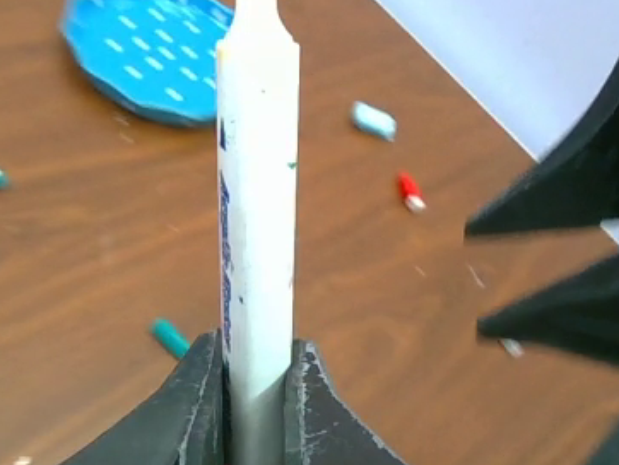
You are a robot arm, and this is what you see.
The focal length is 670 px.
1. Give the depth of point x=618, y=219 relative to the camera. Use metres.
0.337 m
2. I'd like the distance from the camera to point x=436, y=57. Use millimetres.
920 mm
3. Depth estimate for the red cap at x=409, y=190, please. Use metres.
0.648 m
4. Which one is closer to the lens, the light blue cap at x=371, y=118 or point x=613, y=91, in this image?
Point x=613, y=91
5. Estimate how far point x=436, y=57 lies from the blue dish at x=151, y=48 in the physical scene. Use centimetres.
44.1 cm
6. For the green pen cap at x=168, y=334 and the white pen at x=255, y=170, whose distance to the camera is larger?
The green pen cap
